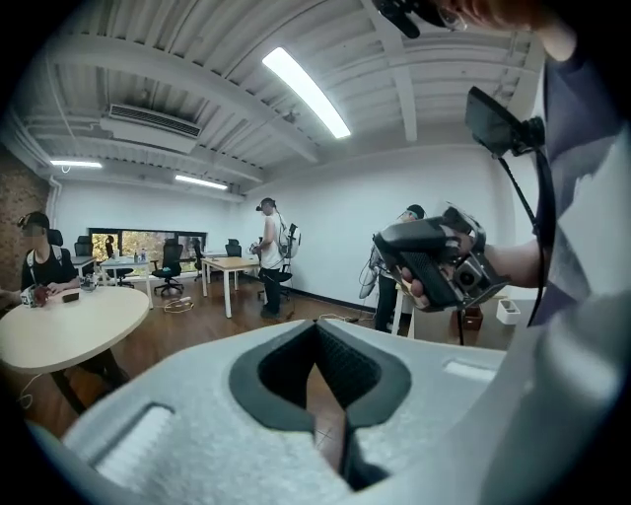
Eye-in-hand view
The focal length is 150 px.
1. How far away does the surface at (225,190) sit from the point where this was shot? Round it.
About 398cm from the camera.
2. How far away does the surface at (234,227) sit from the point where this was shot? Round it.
About 447cm from the camera.
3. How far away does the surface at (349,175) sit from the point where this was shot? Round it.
About 235cm from the camera.
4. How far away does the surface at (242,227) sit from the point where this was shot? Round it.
About 420cm from the camera.
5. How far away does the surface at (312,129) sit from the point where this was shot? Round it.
About 206cm from the camera.
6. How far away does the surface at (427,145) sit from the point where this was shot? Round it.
About 158cm from the camera.
